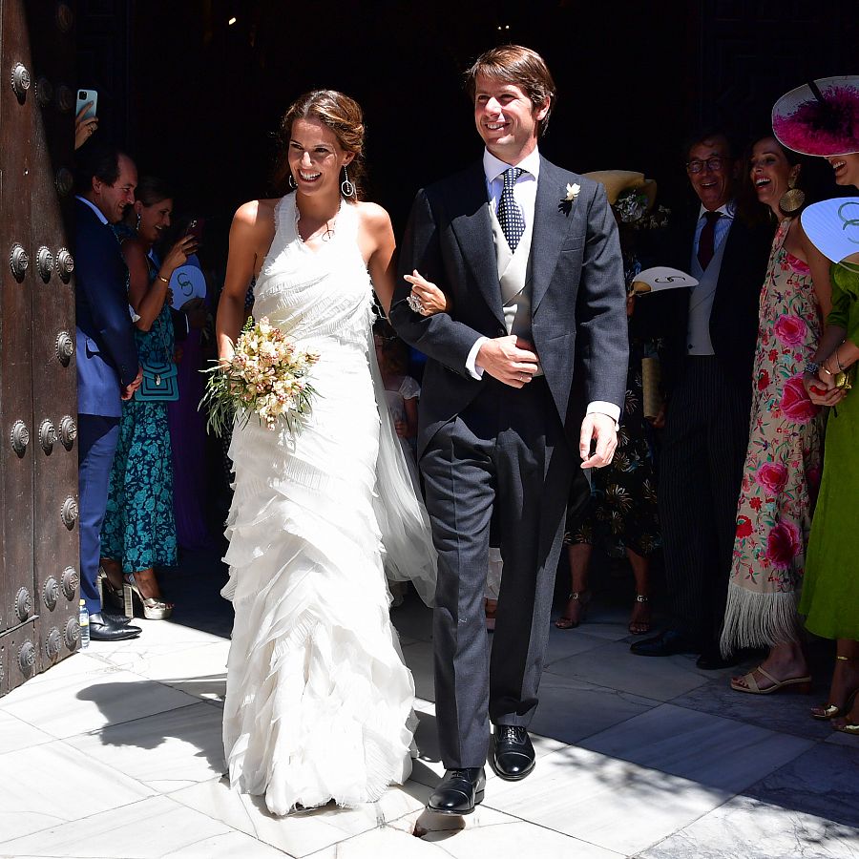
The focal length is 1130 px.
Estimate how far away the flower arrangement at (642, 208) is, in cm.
521.5
